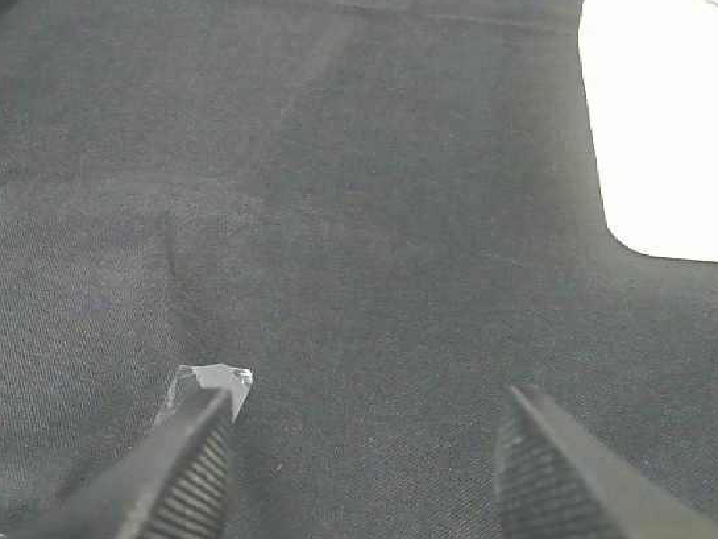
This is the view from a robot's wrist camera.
[INFO] camera proximity the black table cloth at (339, 211) vs pixel (129, 69): The black table cloth at (339, 211)
[INFO] depth at pixel (45, 208): 0.391 metres
[INFO] sensor-to-pixel (0, 497) distance: 0.287 metres
[INFO] pixel (55, 367) or pixel (565, 482) in front: Pixel (565, 482)
[INFO] 3D distance between the black table cloth at (339, 211) and pixel (55, 367): 0.171 metres
